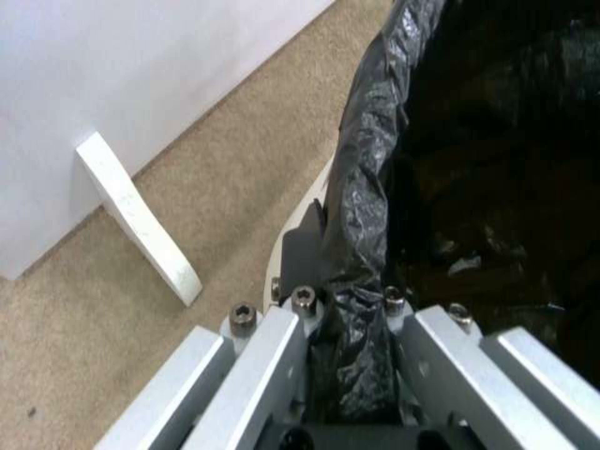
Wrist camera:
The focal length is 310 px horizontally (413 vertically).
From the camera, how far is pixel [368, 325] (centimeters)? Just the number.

8.2

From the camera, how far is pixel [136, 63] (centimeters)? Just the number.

27.8

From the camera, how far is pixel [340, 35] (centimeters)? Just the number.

54.9

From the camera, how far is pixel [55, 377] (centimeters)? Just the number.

30.2

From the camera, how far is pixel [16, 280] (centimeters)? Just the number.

31.9

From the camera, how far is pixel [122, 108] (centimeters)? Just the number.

29.4

